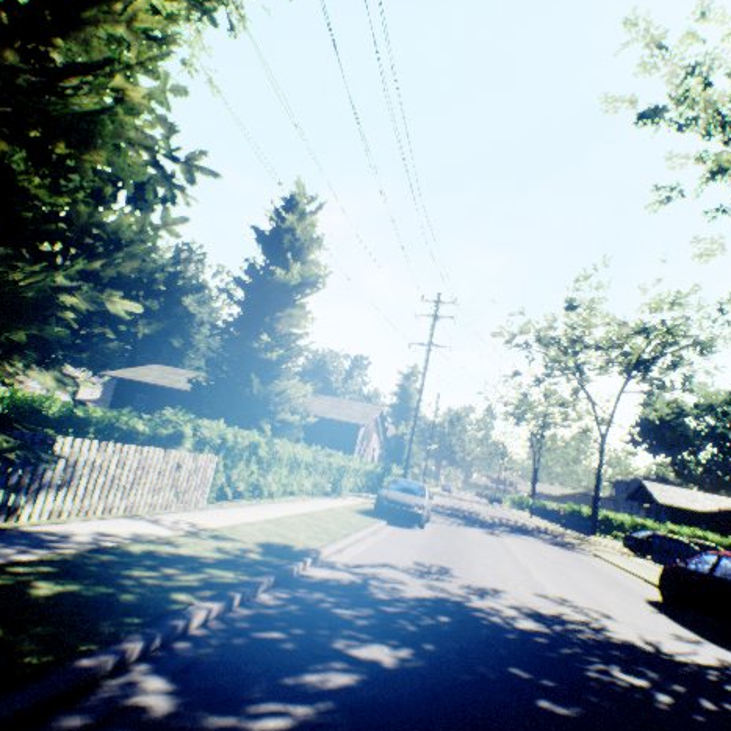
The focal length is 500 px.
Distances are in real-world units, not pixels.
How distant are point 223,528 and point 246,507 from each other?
12.2 feet

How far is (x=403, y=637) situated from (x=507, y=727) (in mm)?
1837

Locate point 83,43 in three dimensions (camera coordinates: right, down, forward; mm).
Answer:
(-3330, -3803, 5902)

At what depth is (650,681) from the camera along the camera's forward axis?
600 centimetres

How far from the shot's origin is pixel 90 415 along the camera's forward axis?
10.9m

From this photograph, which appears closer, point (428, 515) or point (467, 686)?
point (467, 686)

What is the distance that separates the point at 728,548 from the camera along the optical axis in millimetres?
44194

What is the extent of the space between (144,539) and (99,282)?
12.5 feet

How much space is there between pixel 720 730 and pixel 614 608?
6042 millimetres

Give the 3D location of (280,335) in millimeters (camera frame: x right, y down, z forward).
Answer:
(-5655, -1978, 33237)

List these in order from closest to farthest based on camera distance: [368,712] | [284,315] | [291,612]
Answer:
[368,712] → [291,612] → [284,315]

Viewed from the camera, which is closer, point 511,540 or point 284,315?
point 511,540

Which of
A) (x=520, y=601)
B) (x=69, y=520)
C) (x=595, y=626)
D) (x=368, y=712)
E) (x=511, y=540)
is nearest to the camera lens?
(x=368, y=712)

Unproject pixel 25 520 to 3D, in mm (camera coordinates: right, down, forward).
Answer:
(-4775, 2173, 7010)

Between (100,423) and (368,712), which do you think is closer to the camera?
(368,712)

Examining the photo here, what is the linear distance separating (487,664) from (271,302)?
31.3 meters

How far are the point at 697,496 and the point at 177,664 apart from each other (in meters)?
64.4

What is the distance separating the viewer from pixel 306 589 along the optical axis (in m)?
6.94

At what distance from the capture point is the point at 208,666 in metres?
4.04

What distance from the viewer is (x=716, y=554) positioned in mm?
11196

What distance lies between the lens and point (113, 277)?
5985 millimetres

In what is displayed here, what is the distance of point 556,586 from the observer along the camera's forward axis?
11.8 m

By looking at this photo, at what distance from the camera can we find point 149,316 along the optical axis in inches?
243
